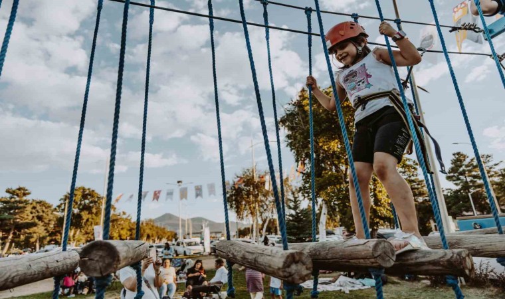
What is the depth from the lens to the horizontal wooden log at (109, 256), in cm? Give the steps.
Edge pixels: (79, 254), (148, 254)
Real size across the view ≈ 28.1 cm
Size in the image = 148 - 79 = 69 px
Focal length ≈ 310 px
Distance from the camera = focal length × real size / size in the image = 310 × 28.1 / 69 = 126.2 cm
